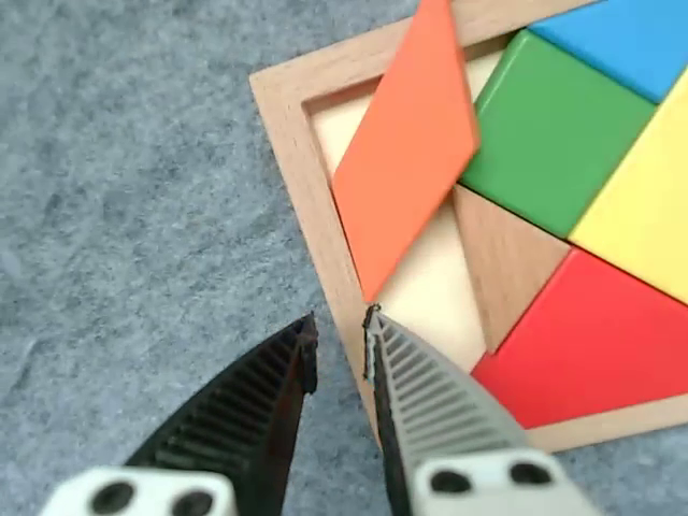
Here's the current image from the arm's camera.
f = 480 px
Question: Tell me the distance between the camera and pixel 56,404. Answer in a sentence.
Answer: I'd estimate 6.1 in.

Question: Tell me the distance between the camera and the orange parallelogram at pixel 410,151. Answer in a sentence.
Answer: I'd estimate 4.1 in.

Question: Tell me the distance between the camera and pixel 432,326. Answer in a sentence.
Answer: I'd estimate 5.3 in.

